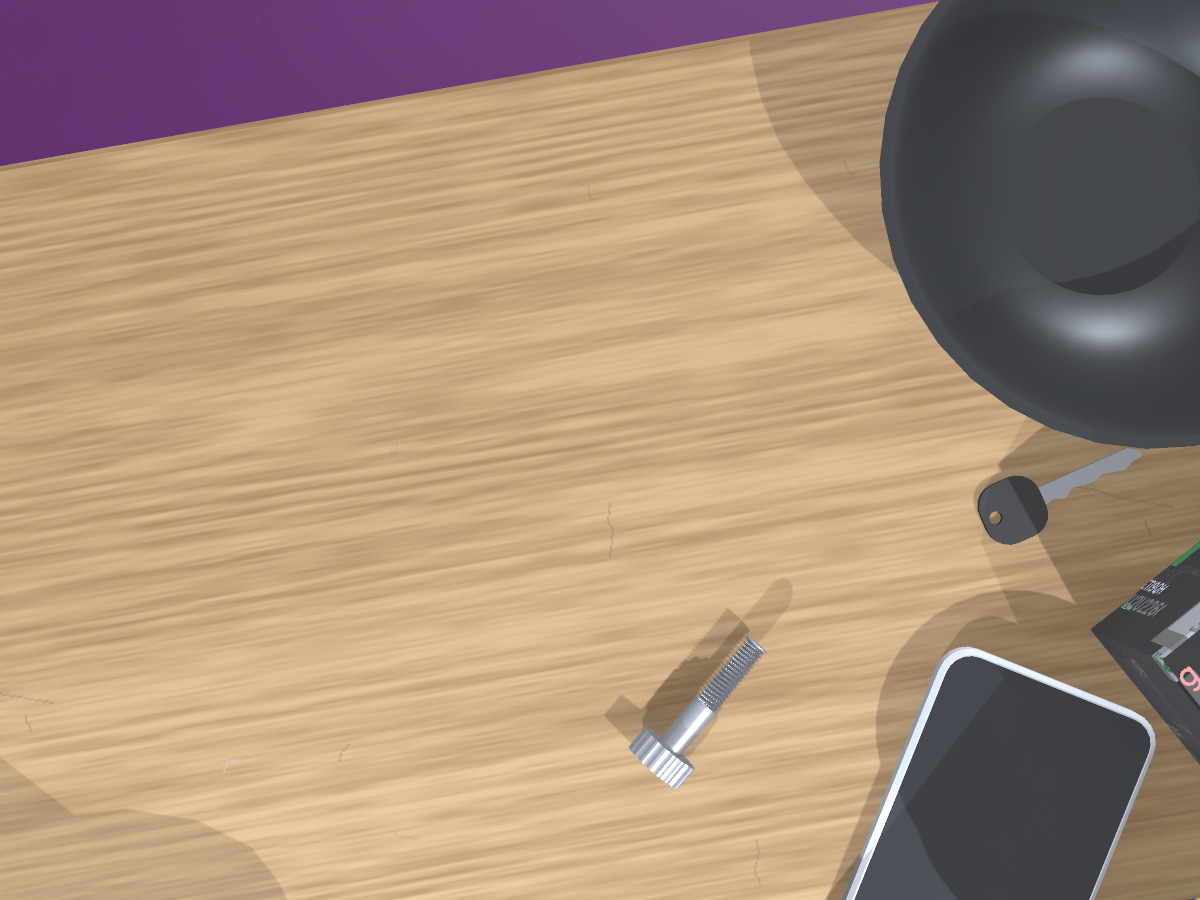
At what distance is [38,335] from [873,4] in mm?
851

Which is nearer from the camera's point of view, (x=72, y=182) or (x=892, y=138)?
(x=892, y=138)

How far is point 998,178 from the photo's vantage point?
22.43 inches

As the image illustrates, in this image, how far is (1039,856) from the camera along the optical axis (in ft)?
1.869

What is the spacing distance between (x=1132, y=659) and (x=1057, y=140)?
0.155 meters

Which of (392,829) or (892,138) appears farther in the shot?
(392,829)

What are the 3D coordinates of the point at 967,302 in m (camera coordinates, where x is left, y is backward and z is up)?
(-0.107, -0.556, 0.043)

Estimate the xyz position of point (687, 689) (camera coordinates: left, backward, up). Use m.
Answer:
(-0.026, -0.577, -0.072)

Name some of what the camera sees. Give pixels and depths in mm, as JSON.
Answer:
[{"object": "key", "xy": [1032, 500], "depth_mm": 573}]

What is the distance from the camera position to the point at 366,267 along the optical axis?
0.575 metres

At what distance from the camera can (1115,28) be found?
0.560 metres

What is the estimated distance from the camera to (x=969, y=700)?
0.569 meters

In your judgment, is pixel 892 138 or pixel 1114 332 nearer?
pixel 892 138

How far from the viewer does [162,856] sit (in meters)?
0.578

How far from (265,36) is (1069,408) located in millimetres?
887

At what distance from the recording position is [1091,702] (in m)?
0.569

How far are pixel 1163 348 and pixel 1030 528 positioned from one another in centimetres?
6.6

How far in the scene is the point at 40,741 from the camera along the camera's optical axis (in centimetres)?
57.7
